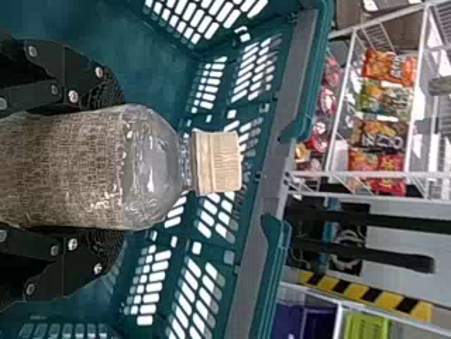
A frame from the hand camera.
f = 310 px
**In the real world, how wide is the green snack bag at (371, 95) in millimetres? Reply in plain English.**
It's about 92 millimetres across.

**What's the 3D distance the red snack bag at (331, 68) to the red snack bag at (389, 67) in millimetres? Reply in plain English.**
About 280 millimetres apart.

